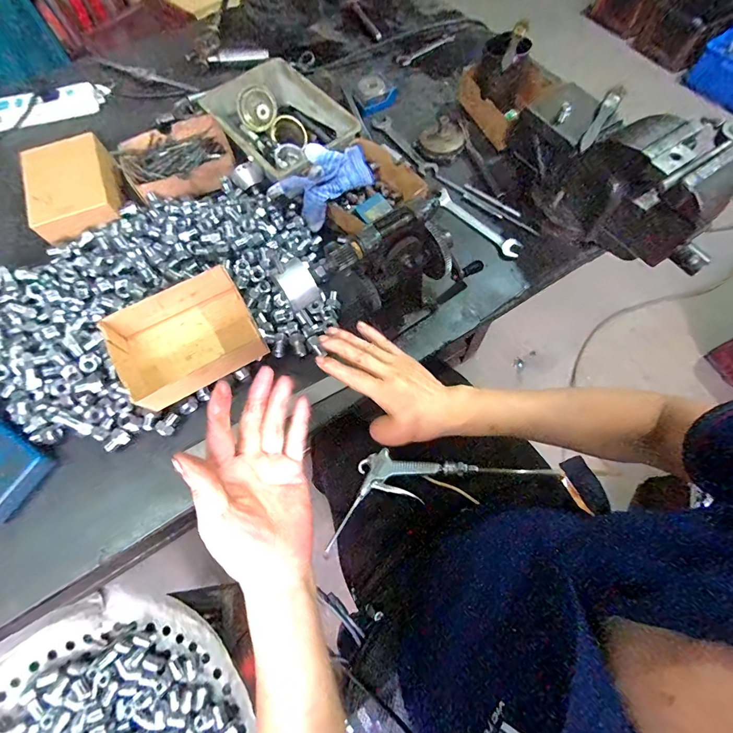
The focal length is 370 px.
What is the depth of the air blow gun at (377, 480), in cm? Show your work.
Edge pixels: (325, 553), (476, 467)
True span parallel to the image plane ≈ 26.7 cm
Span in the image = sqrt((476 - 325)^2 + (553 - 467)^2) = 174 px
Depth = focal length * true span / span in the image = 370 * 26.7 / 174 = 56.8 cm
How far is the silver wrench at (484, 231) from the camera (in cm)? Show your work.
Edge pixels: (438, 197), (518, 255)
True span parallel to the image plane ≈ 15.8 cm
Span in the image = sqrt((518 - 438)^2 + (255 - 197)^2) = 99 px
Depth = focal length * true span / span in the image = 370 * 15.8 / 99 = 59.1 cm
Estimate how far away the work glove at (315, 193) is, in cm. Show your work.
Edge pixels: (361, 148), (302, 216)
True span parallel to the image plane ≈ 13.9 cm
Span in the image = sqrt((361 - 302)^2 + (216 - 148)^2) = 90 px
Depth = focal length * true span / span in the image = 370 * 13.9 / 90 = 57.1 cm
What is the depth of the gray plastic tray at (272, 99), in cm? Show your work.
Edge pixels: (223, 83), (306, 170)
True span parallel to the image plane ≈ 20.7 cm
Span in the image = sqrt((306 - 223)^2 + (170 - 83)^2) = 120 px
Depth = focal length * true span / span in the image = 370 * 20.7 / 120 = 63.8 cm
